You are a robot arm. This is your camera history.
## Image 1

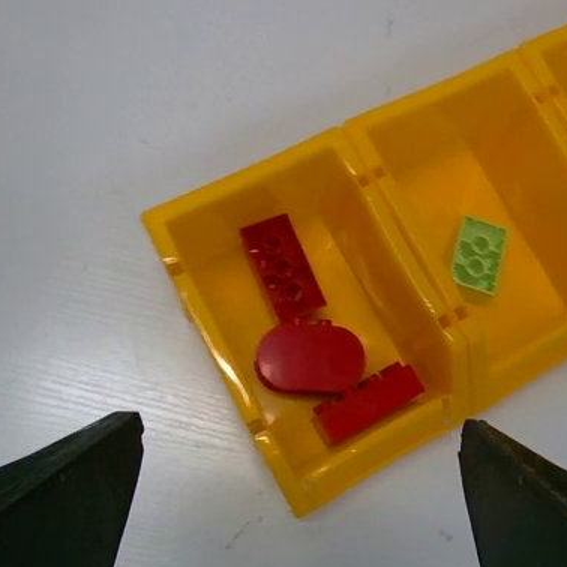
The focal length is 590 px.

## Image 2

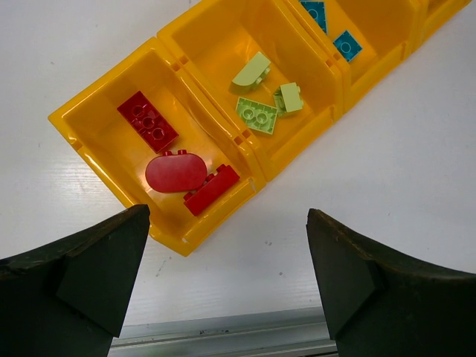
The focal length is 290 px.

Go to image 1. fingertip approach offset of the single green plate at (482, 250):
8.5in
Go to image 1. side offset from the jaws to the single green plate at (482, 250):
Right by 4.3in
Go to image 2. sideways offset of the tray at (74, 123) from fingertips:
Left by 5.6in
